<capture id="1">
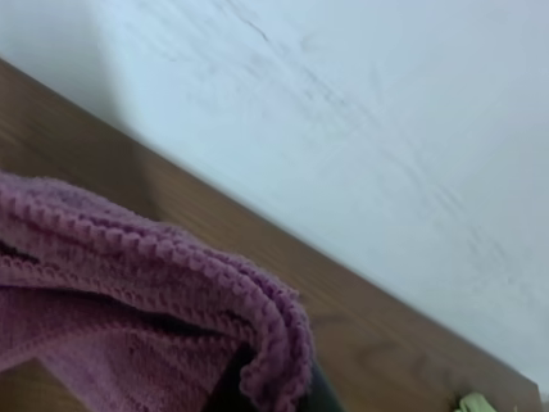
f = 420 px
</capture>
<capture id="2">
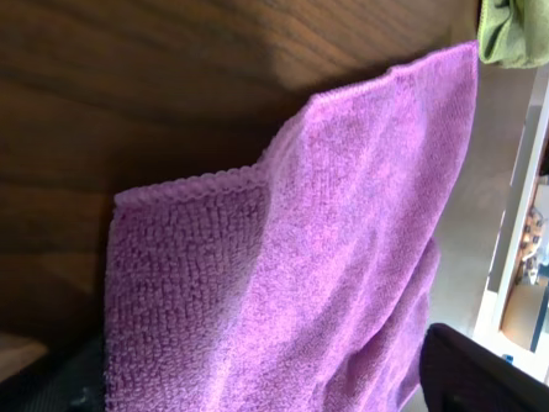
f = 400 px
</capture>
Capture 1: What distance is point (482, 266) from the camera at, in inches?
22.9
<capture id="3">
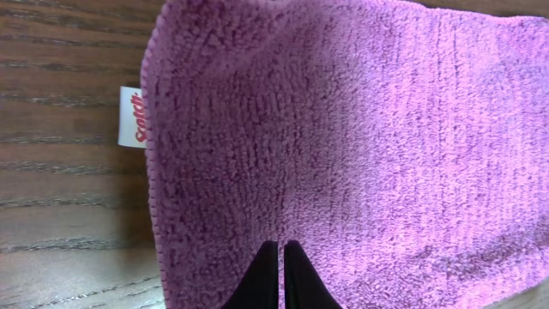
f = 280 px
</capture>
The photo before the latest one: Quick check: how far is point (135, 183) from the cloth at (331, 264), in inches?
4.1
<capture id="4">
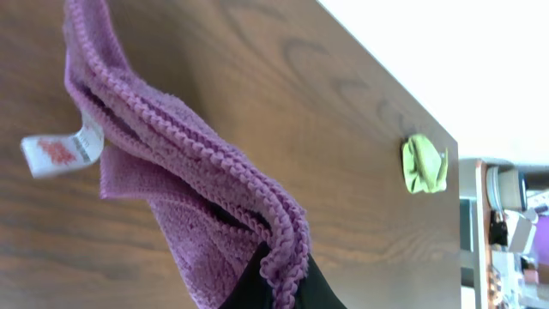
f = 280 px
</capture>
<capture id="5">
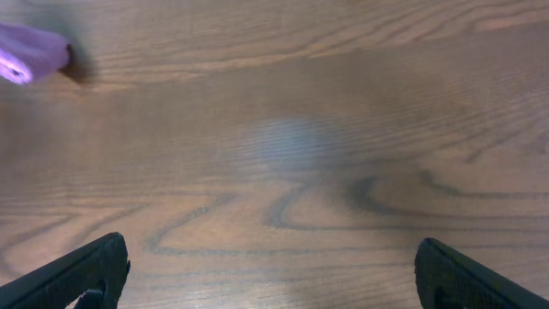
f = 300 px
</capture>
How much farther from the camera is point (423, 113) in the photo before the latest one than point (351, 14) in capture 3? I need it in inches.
21.0
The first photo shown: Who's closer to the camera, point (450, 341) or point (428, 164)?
point (428, 164)
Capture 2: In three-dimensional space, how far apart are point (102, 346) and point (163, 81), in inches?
2.5
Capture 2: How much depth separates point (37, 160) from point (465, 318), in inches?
20.5
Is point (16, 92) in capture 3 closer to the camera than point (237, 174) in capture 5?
yes
